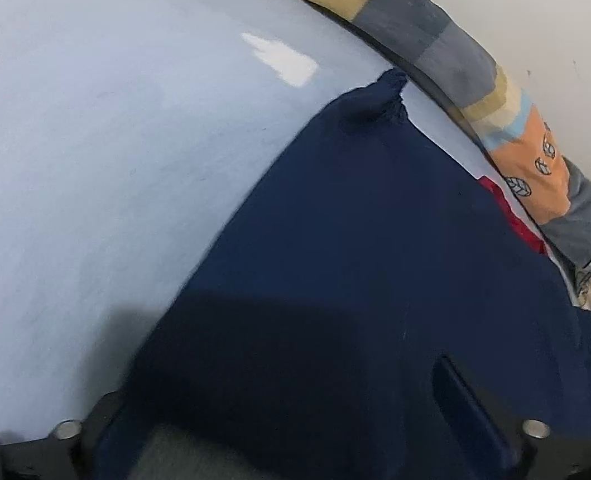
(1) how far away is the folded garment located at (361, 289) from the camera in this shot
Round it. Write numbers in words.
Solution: Sixteen centimetres.
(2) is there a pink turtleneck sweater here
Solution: No.
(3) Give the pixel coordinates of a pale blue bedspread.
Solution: (28, 166)
